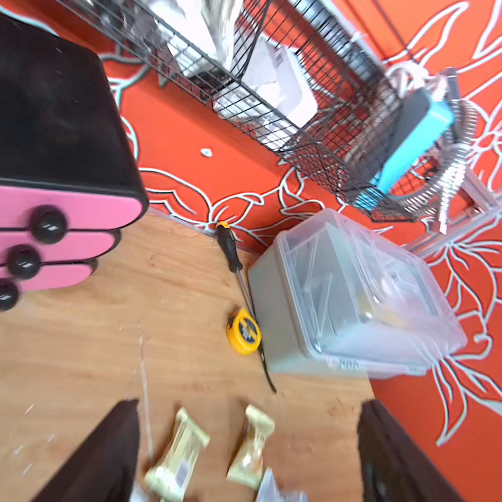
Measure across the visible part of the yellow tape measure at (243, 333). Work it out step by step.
Physical size ≈ 6.2 cm
Endpoints: (232, 316), (255, 350)
Size in pixels = √((255 - 232)² + (350 - 316)²) = 41 px
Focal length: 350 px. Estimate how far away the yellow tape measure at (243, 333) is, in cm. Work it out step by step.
Distance from the camera = focal length × physical size / size in pixels = 350 × 6.2 / 41 = 52.9 cm
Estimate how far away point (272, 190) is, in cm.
63.2
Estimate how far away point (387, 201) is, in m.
0.441
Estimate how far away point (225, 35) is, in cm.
27.6
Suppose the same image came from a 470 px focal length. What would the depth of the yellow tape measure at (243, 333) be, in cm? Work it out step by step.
Distance from the camera = focal length × physical size / size in pixels = 470 × 6.2 / 41 = 71.1 cm
